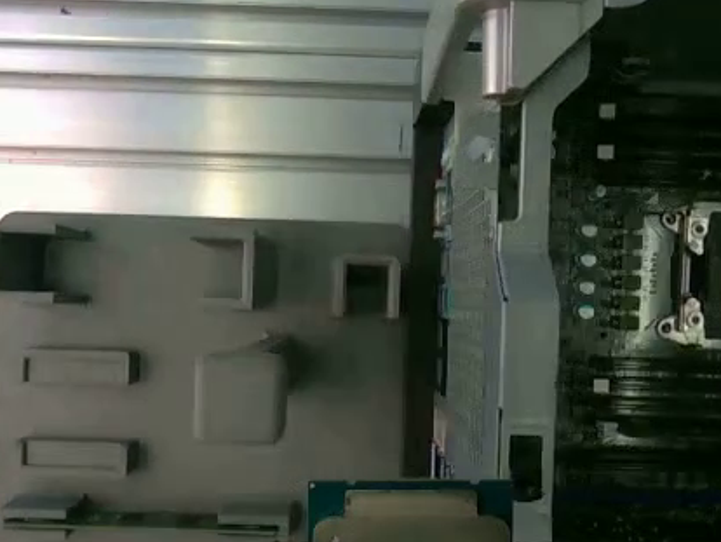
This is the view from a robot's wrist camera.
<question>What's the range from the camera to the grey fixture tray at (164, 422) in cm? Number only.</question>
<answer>35.5</answer>
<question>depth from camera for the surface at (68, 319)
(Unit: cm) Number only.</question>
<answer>35.7</answer>
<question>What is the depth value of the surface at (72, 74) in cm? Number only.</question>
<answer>36.9</answer>
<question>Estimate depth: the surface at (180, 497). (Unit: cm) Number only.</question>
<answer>35.4</answer>
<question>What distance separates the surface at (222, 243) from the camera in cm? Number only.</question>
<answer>34.4</answer>
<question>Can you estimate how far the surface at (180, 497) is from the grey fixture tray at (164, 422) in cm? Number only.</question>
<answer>4.0</answer>
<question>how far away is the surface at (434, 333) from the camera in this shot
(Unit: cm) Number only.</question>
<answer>34.9</answer>
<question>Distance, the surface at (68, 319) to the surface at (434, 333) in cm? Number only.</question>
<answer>18.9</answer>
